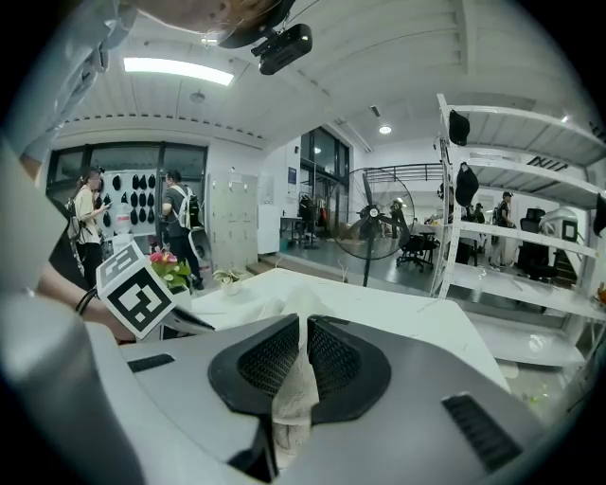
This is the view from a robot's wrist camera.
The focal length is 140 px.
Input: From the camera, how far is the surface at x=204, y=275 in feet? A rough figure will do. Leave out the unit.
Output: 7
Input: Quick one: how much further out is the surface at x=222, y=135 than the surface at x=390, y=214 in feet? A rough figure will do. Leave out the unit.
Output: 4
Input: What's the z-distance of the surface at x=426, y=281 from the camera in feet? A rough figure will do. Leave out the unit.
Output: 5
Input: How far is the surface at x=249, y=224 from me, looking through this camera in feet? A rough figure will do. Leave out the unit.
Output: 9
Input: i need the depth for the surface at x=270, y=230
Measure in feet. A rough figure will do. Leave out the unit.
Output: 10
